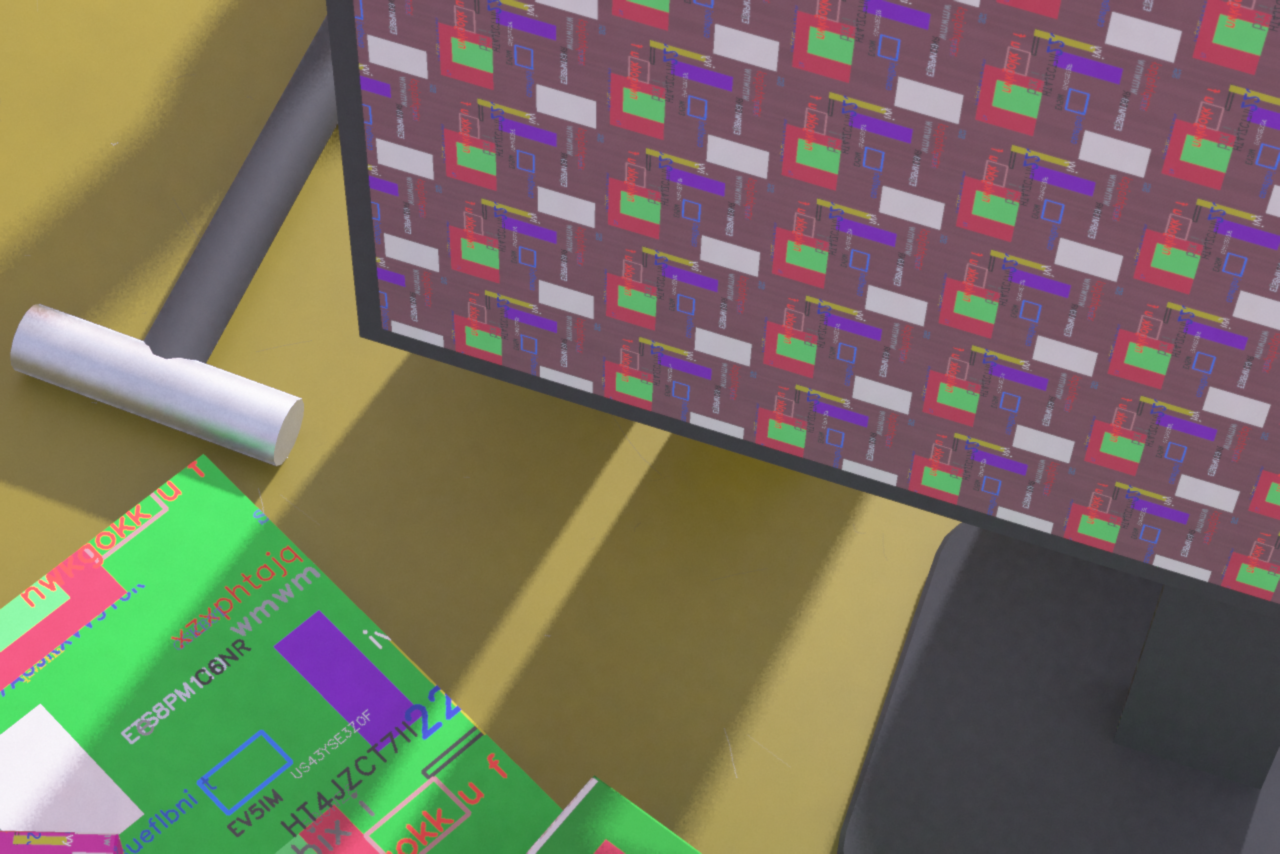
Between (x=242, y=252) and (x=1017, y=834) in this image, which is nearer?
(x=1017, y=834)

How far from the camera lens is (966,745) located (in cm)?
121.7

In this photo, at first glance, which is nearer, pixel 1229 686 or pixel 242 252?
pixel 1229 686

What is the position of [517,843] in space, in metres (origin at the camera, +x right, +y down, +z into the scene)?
(-0.043, 0.147, 1.193)

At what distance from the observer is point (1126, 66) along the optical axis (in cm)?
87.7

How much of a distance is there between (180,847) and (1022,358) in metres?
0.370

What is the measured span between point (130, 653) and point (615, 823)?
0.217 metres

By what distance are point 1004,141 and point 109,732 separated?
45.0 centimetres

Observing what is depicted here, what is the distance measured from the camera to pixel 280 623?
123.5 cm

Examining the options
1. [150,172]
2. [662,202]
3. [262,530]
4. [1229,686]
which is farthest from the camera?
[150,172]

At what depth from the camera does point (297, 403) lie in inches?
50.04

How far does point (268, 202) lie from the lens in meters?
1.313

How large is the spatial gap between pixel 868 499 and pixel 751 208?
308 millimetres

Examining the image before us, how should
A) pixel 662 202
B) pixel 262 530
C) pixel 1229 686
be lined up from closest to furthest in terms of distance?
pixel 662 202, pixel 1229 686, pixel 262 530

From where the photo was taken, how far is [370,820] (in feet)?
3.924

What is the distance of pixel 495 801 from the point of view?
1.201 metres

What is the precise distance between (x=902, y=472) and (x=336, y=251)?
0.327m

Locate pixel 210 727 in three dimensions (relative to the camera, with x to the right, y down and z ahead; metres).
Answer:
(-0.154, 0.108, 1.213)

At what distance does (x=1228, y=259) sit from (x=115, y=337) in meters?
0.501

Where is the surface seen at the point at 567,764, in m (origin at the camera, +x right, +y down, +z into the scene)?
(-0.026, 0.122, 1.221)

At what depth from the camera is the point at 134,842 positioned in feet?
3.905

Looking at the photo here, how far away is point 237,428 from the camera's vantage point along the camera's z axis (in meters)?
1.264
